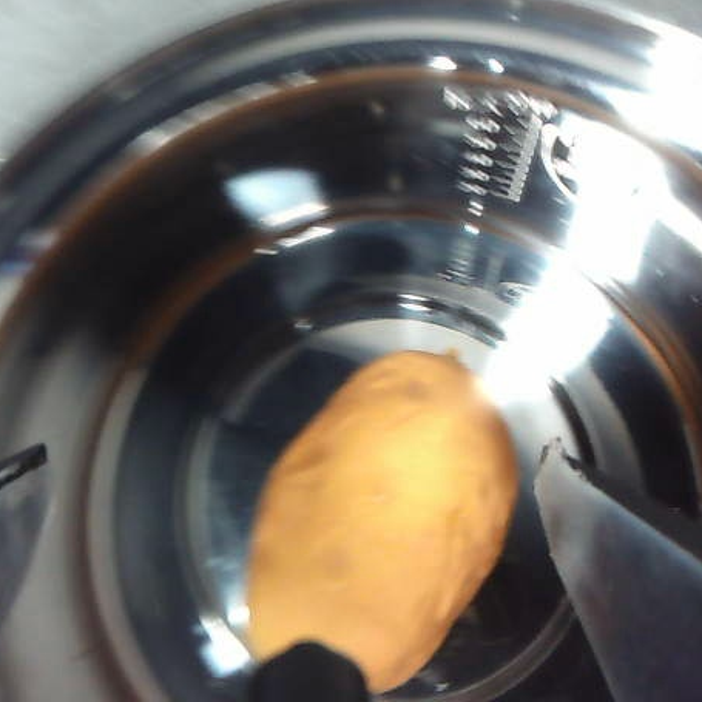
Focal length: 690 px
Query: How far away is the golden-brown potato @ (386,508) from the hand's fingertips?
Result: 0.038 m
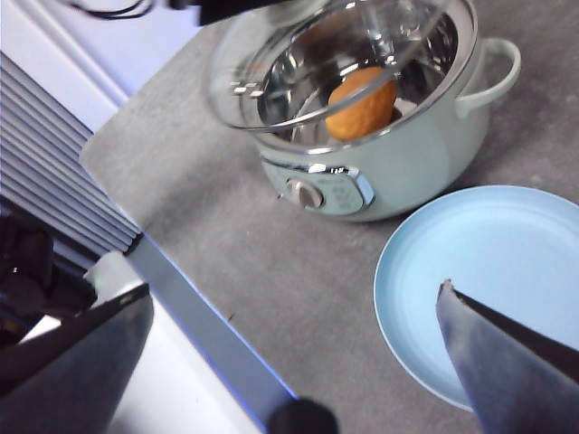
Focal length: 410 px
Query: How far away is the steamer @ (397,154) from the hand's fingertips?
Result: 0.245 m
